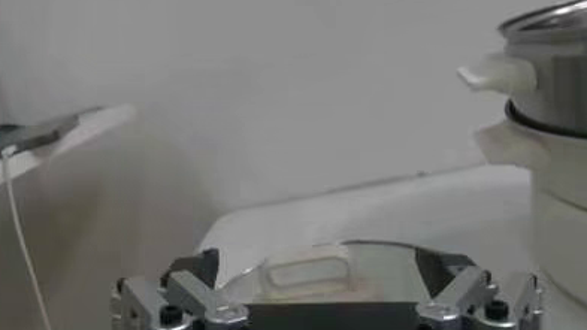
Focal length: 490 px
Operator: Estimate the physical length of the handle @ (x=505, y=75) from the picture.
Robot: approx. 5.6cm
Operator: How far does the camera sit from the handle @ (x=505, y=75)?
Robot: approx. 35.7cm
